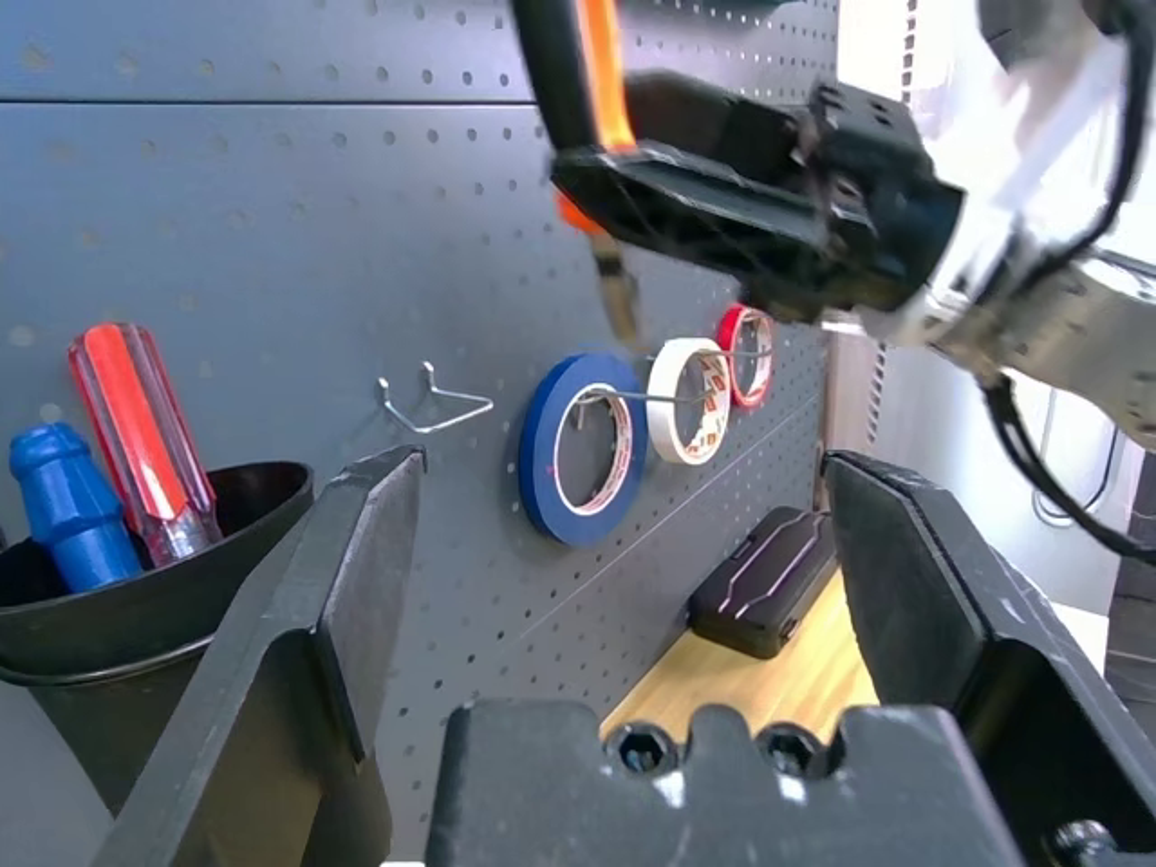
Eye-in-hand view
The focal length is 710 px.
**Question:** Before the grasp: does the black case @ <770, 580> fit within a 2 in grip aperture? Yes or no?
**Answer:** No.

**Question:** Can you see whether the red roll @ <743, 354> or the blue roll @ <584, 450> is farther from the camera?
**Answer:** The red roll.

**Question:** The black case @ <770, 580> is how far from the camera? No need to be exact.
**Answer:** 61 cm.

